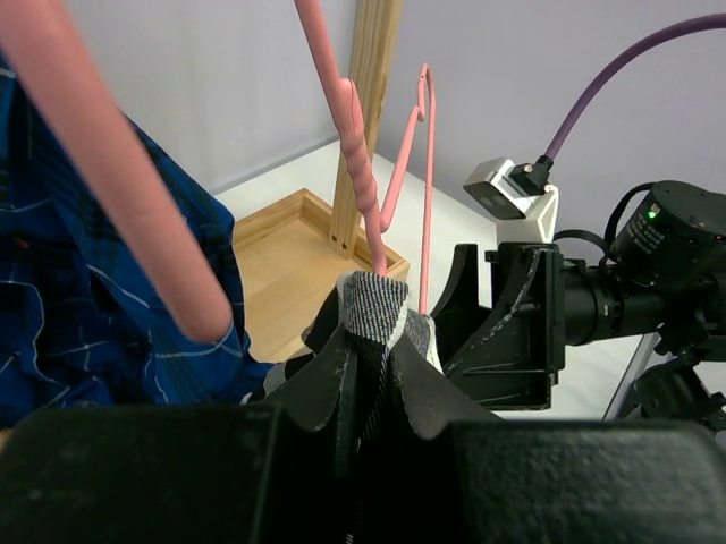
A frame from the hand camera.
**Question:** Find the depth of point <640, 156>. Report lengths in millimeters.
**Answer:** 677 mm

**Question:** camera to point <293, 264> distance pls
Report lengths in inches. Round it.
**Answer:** 28 in

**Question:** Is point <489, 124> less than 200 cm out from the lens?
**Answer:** Yes

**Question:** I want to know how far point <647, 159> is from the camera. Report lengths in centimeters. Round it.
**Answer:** 67 cm

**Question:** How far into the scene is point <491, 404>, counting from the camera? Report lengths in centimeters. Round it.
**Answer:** 27 cm

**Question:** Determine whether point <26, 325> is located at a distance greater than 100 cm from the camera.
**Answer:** No

